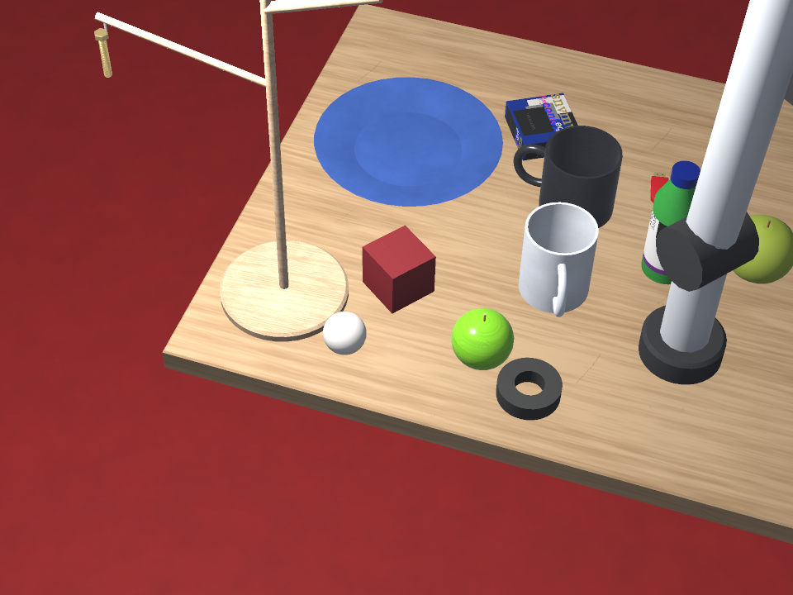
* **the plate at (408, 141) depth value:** 1.8 m
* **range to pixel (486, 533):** 2.3 m
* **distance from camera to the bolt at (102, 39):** 1.4 m
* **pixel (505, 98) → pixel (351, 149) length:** 0.2 m
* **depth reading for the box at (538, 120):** 1.8 m
